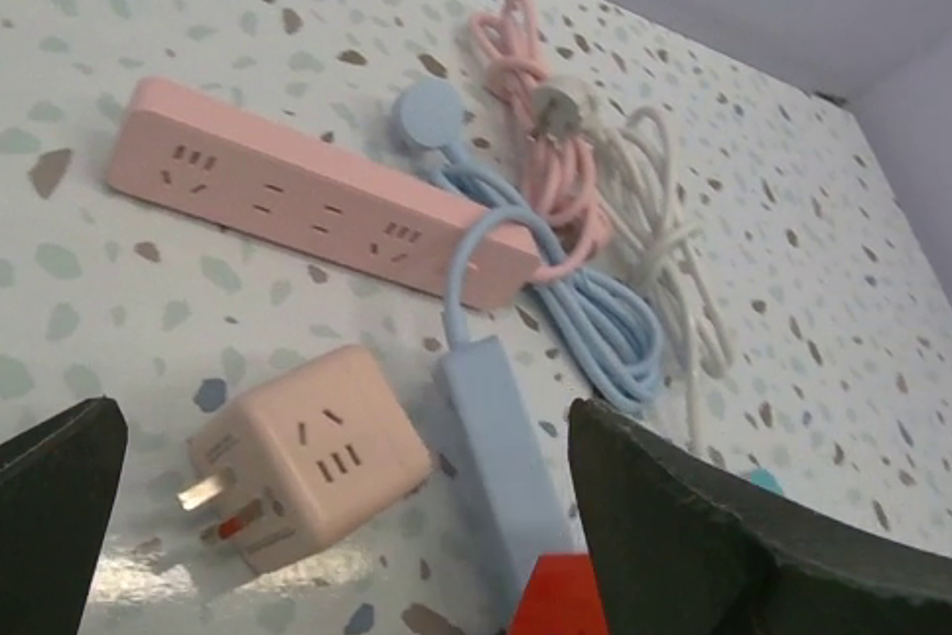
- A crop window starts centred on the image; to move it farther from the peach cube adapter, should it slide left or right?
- right
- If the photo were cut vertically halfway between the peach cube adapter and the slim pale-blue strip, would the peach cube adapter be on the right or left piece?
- left
